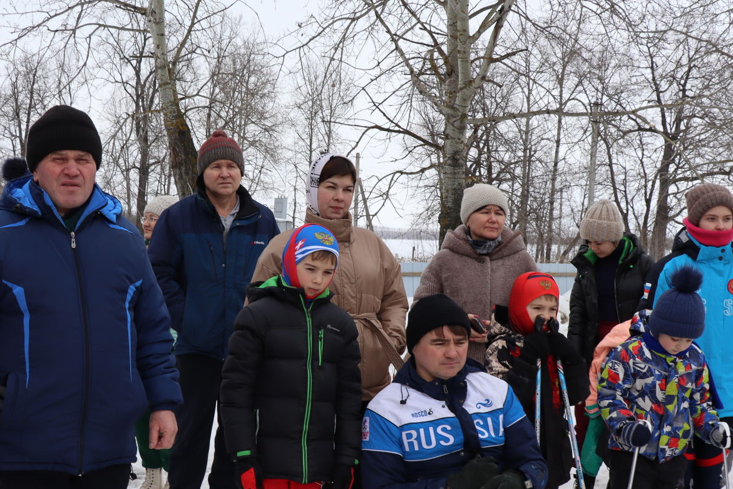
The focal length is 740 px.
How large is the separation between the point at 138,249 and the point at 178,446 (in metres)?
1.79

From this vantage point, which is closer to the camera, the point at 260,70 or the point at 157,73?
the point at 157,73

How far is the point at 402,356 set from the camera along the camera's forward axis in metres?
3.98

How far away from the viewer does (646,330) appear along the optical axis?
157 inches

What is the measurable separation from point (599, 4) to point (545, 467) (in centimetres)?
853

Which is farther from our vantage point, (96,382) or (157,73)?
(157,73)

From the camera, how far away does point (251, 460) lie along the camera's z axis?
2930 millimetres

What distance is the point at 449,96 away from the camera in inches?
389

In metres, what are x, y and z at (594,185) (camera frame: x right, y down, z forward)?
(9.22, -2.37, 31.25)

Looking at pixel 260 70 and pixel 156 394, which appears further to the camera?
pixel 260 70

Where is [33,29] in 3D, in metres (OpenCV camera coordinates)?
(-5.09, -3.28, 11.23)

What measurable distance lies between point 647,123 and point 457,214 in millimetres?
3134

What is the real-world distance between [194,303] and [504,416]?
1.92 meters

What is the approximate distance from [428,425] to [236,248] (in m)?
1.71

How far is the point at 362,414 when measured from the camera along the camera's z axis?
133 inches

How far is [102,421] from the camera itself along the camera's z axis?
2.48m

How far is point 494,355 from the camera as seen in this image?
368 cm

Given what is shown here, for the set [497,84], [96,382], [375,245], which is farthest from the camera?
[497,84]

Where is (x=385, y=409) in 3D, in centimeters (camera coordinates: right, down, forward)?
(8, 71, 316)

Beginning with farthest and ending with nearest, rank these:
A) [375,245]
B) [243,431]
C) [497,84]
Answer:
[497,84] → [375,245] → [243,431]

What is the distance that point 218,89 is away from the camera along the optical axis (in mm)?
20655

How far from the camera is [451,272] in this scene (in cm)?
418

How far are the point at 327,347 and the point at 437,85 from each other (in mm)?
8263
